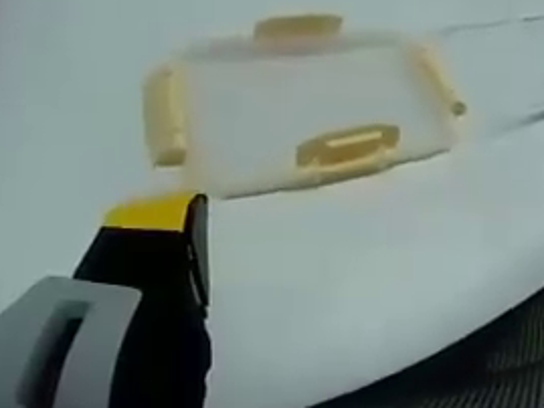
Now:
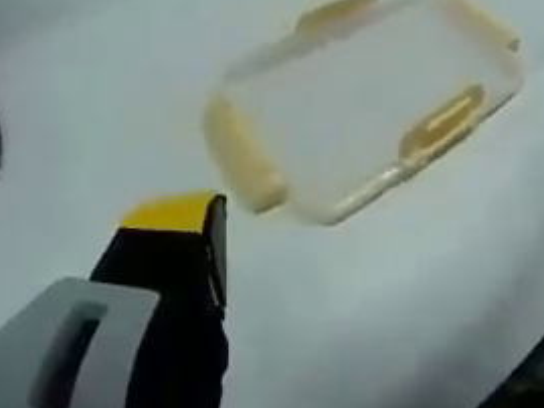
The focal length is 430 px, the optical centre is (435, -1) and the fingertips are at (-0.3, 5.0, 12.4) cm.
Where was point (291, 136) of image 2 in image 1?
[214, 116]
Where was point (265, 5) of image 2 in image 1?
[247, 6]
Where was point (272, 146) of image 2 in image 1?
[191, 117]
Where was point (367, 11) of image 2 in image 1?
[328, 39]
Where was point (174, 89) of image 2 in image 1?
[136, 49]
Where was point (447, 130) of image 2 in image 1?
[351, 156]
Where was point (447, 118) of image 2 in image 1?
[352, 143]
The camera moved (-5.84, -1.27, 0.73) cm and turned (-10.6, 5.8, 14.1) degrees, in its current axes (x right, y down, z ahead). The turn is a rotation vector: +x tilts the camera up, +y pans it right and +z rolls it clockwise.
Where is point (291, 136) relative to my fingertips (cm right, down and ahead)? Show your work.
In image 1: (214, 116)
Lens distortion: too large to triangulate
Depth by eye ≈ 21.5 cm
Right of the camera ≈ -7.7 cm
Down from the camera ≈ 7.4 cm
From the fingertips = (right, down, depth) - fingertips = (-7.7, 7.4, 21.5) - (-0.3, 5.0, 12.4) = (-7.4, 2.4, 9.1) cm
Between the fingers? no
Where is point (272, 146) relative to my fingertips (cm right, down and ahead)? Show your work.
In image 1: (191, 117)
Lens distortion: too large to triangulate
Depth by eye ≈ 20.7 cm
Right of the camera ≈ -8.6 cm
Down from the camera ≈ 7.8 cm
From the fingertips = (right, down, depth) - fingertips = (-8.6, 7.8, 20.7) - (-0.3, 5.0, 12.4) = (-8.3, 2.8, 8.3) cm
Between the fingers? no
